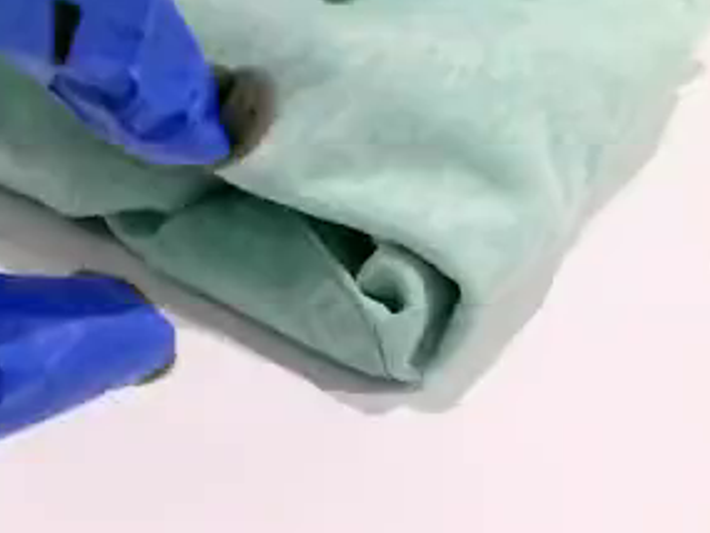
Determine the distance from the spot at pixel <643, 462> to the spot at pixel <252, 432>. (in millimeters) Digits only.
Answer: 61
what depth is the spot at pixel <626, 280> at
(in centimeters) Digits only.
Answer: 20.4
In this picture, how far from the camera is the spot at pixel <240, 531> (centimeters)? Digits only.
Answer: 15.3
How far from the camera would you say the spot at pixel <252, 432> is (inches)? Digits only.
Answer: 6.7
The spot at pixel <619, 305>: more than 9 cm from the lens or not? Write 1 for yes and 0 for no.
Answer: 1
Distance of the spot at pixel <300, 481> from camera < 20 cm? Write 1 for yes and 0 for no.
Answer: 1
